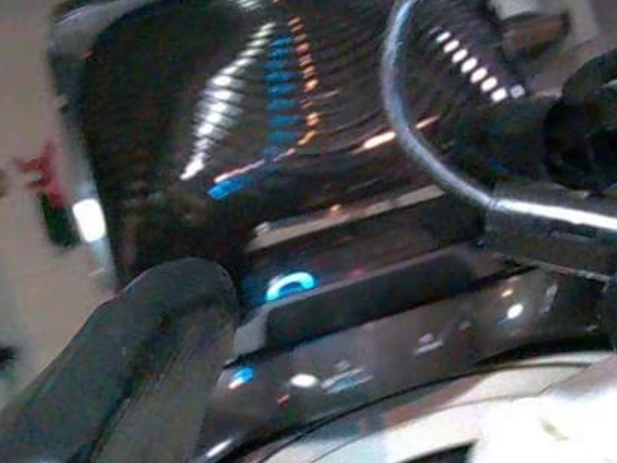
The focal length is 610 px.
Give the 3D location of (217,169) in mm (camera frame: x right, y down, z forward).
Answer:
(-86, -58, 589)

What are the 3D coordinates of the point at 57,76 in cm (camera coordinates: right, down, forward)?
(-25.5, -15.8, 64.5)

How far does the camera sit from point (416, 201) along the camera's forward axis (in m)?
0.625

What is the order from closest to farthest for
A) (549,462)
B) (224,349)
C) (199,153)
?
(224,349), (549,462), (199,153)

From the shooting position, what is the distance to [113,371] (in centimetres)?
6.8

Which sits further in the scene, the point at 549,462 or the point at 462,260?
the point at 462,260

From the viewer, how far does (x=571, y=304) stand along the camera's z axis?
618 mm

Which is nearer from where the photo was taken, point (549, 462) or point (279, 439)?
point (549, 462)

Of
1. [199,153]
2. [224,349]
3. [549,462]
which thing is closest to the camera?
[224,349]

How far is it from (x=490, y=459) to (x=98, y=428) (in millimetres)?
262

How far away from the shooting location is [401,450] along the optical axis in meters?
0.720

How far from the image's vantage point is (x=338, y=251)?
642mm

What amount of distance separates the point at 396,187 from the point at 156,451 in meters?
0.547

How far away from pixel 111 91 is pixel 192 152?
0.364 feet

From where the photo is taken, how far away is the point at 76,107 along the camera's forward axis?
628mm

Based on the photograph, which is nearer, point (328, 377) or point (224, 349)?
point (224, 349)

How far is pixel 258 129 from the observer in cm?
59.5

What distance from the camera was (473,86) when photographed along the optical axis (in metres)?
0.603

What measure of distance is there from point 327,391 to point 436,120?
30.1cm

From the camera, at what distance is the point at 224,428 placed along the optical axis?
0.599 m

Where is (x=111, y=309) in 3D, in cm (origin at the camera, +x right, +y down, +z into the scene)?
(-2.5, 1.0, 8.0)

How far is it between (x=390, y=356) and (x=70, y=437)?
0.598m

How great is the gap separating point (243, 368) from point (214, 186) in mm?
185
